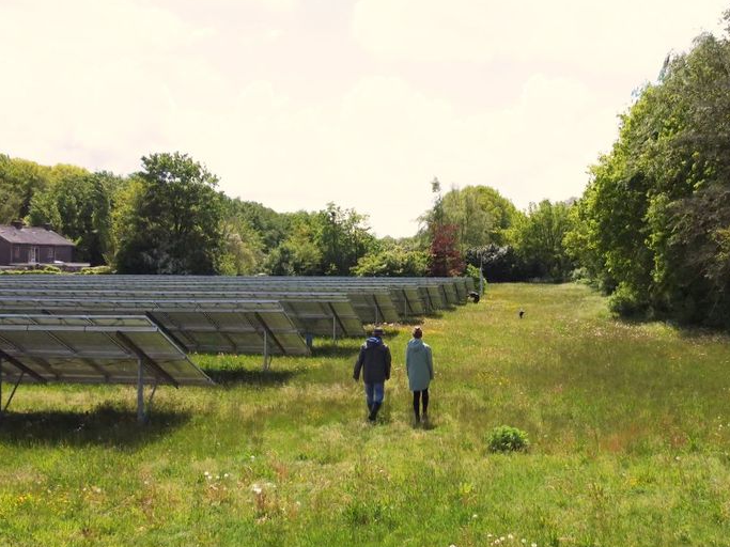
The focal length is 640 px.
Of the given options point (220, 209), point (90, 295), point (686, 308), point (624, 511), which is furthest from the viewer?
point (220, 209)

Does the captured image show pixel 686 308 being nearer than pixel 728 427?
No

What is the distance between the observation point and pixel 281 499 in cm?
908

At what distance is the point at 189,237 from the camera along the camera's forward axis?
228 feet

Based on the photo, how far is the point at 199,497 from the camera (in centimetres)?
928

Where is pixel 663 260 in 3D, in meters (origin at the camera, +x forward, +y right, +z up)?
(33.03, 16.14, 0.73)

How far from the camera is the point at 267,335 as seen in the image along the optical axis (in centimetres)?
1922

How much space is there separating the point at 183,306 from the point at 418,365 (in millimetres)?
8264

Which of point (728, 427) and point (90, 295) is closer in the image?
point (728, 427)

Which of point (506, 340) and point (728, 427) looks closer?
point (728, 427)

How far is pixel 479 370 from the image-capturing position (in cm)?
2000

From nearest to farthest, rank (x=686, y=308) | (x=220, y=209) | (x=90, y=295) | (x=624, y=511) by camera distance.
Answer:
(x=624, y=511)
(x=90, y=295)
(x=686, y=308)
(x=220, y=209)

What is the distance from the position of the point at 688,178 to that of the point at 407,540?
92.6 feet

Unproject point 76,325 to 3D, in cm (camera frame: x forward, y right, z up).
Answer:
(1281, -544, -100)

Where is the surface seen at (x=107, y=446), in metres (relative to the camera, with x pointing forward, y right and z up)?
(11.95, -4.58, -3.11)

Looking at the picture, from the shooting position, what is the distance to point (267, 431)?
510 inches

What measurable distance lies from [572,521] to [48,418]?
1113cm

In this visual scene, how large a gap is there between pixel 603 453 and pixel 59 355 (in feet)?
35.7

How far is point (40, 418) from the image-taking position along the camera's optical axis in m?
14.2

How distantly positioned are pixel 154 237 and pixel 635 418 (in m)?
62.8

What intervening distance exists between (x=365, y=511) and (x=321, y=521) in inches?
23.8

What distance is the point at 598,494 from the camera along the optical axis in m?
8.89

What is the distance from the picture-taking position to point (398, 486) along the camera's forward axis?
9.51 m
